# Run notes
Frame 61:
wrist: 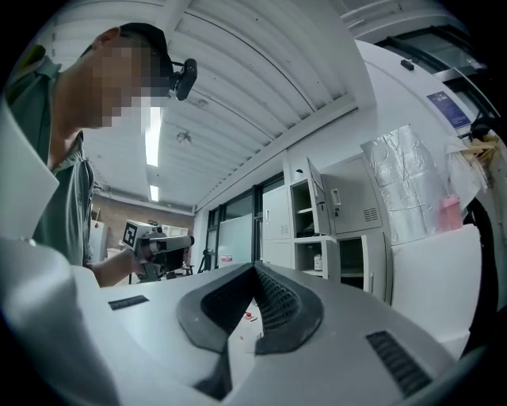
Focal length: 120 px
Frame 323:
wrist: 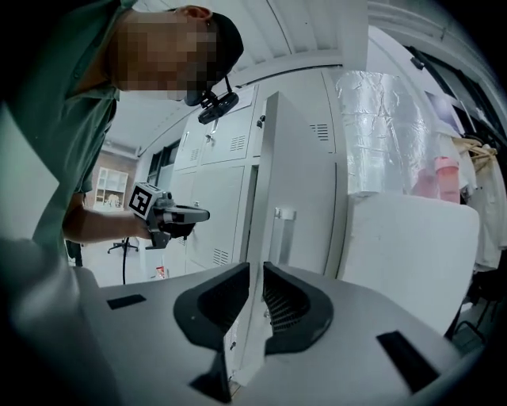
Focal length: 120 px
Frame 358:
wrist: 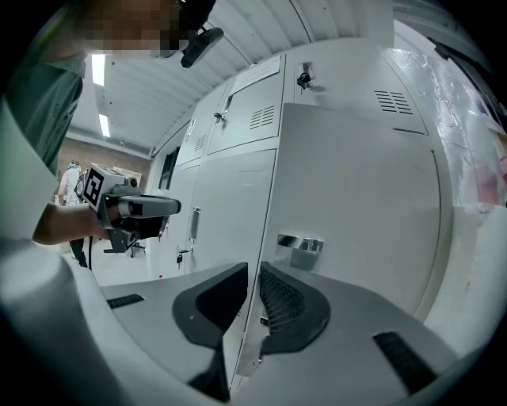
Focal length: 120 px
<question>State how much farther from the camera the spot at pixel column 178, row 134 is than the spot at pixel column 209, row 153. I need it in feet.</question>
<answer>6.0</answer>
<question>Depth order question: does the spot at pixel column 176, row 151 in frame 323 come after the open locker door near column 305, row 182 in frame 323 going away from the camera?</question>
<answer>Yes</answer>
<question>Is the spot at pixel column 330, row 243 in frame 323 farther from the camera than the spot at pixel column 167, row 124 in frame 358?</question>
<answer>No</answer>
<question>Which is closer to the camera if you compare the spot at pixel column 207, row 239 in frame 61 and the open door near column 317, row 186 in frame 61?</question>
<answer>open door near column 317, row 186 in frame 61</answer>
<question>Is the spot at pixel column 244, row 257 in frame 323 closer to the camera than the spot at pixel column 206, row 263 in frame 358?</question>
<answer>No</answer>
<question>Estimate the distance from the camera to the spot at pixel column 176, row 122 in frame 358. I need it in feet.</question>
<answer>6.8</answer>
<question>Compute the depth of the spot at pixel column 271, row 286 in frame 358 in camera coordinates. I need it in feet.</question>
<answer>0.3</answer>
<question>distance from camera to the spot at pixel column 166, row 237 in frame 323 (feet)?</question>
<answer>0.8</answer>
